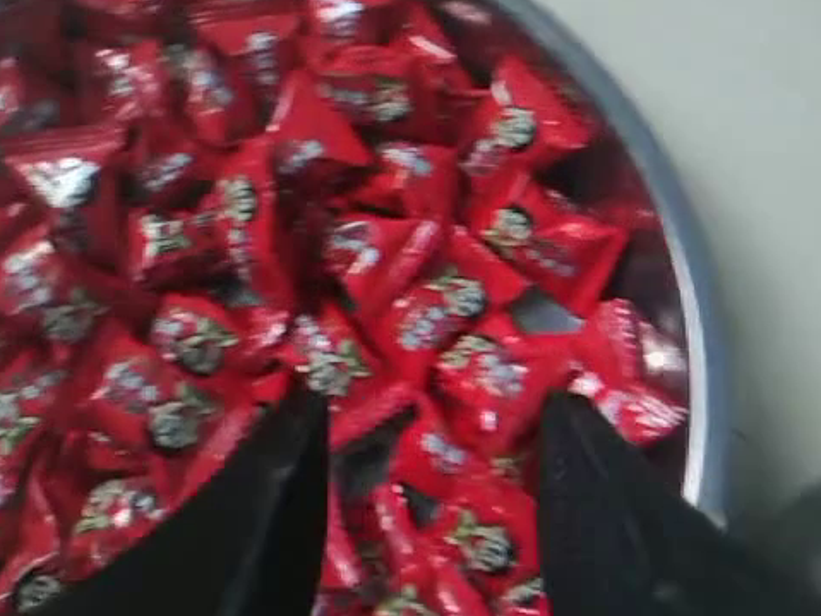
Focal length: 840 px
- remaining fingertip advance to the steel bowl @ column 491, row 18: 4.9 in
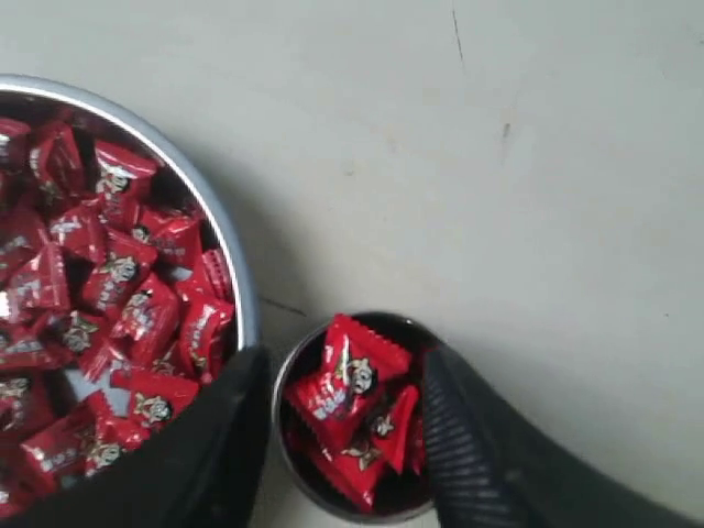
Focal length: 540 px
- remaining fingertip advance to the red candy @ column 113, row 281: 4.7 in
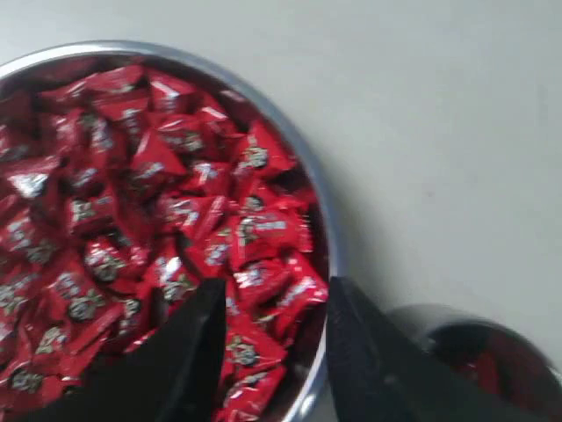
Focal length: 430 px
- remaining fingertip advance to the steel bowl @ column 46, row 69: 5.6 in
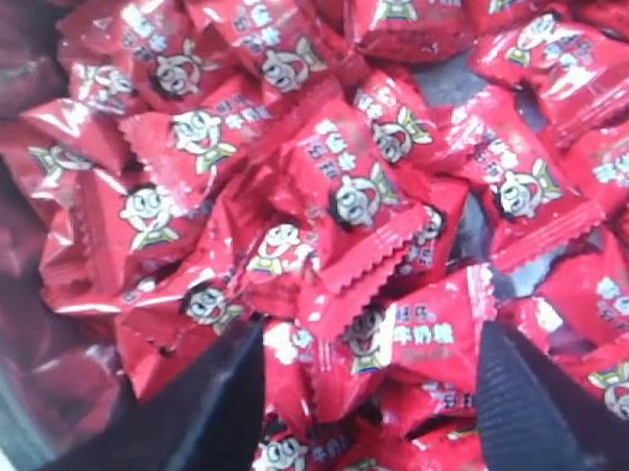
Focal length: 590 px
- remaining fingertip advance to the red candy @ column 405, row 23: 1.8 in
